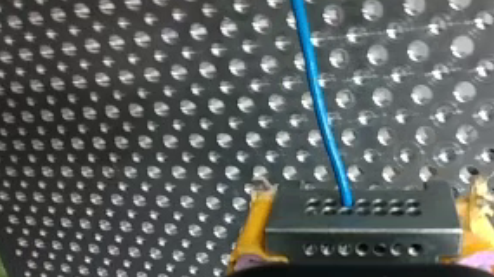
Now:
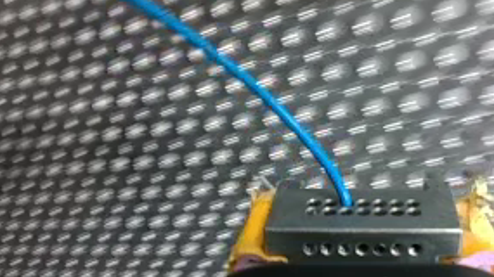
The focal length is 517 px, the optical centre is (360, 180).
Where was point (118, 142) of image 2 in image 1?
[235, 147]
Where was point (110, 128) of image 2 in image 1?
[226, 132]
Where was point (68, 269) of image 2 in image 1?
[164, 274]
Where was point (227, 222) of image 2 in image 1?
hidden
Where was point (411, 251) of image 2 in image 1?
moved
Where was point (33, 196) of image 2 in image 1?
[130, 197]
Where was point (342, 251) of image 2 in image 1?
moved
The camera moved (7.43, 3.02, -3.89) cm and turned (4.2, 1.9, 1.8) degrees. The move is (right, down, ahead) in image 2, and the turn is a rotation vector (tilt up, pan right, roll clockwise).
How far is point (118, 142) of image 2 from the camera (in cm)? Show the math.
Match in image 1: (235, 147)
Lens distortion: small
With the camera's turn undone = (235, 147) rotated by (-4.2, -1.9, -1.8) degrees = (217, 189)
Parallax in x = 217 - 118 = 99 px
Pixels from centre = 217 - 360 = -143 px
Depth = (focal length × move right - pixels from centre × move ahead) / parallax = (517 × 7.43 - (-143) × (-3.89)) / 99 = (3841.31 - 556.27) / 99 = 3285.04 / 99 = 33.2 cm
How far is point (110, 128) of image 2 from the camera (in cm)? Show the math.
Match in image 1: (226, 132)
Lens distortion: small
With the camera's turn undone = (226, 132) rotated by (-4.2, -1.9, -1.8) degrees = (207, 174)
Parallax in x = 207 - 110 = 97 px
Pixels from centre = 207 - 360 = -153 px
Depth = (focal length × move right - pixels from centre × move ahead) / parallax = (517 × 7.43 - (-153) × (-3.89)) / 97 = (3841.31 - 595.17) / 97 = 3246.14 / 97 = 33.5 cm
